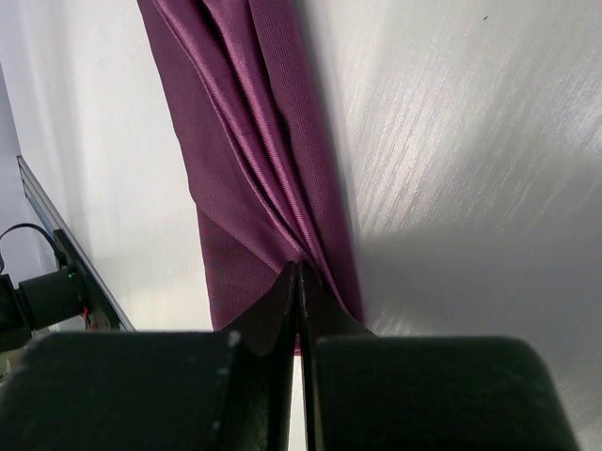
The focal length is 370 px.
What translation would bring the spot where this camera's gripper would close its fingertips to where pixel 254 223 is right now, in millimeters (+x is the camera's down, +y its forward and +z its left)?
(-19, 7, 18)

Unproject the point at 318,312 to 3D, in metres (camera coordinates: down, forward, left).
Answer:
(0.022, 0.092, -0.004)

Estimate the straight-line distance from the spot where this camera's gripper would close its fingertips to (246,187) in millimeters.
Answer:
40

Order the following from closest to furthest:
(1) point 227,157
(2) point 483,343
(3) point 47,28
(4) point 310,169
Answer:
1. (2) point 483,343
2. (4) point 310,169
3. (1) point 227,157
4. (3) point 47,28

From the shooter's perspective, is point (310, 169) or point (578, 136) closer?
point (578, 136)

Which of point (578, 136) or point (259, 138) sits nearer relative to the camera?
point (578, 136)

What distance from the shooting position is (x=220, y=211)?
0.166 meters

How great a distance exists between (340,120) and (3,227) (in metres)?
0.781

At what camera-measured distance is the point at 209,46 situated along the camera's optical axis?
135mm

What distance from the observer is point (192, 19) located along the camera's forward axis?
13.5 centimetres

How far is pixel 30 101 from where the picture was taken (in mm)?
452

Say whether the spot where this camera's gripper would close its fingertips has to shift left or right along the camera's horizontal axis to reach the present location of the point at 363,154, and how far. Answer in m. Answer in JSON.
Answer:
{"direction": "right", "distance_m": 0.023}

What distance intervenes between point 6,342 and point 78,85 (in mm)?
291

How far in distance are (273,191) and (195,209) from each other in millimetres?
94

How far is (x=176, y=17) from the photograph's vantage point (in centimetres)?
13.7

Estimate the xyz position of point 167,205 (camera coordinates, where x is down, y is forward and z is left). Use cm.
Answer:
(-1.3, 23.9, 8.7)

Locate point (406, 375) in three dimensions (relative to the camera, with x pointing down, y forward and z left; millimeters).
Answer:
(13, 31, -9)

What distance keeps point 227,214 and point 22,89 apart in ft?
1.552

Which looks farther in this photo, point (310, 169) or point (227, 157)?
point (227, 157)

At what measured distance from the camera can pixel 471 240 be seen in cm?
10.2

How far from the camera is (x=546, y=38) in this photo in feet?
0.260

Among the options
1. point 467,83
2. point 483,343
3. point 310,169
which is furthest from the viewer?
point 310,169

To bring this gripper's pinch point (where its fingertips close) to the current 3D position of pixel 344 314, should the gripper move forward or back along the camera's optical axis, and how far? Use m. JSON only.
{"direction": "back", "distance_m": 0.057}

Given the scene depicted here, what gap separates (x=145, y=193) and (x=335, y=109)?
184 mm

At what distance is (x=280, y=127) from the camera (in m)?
0.129

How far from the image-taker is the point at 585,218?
0.082m

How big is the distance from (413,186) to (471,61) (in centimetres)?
3.7
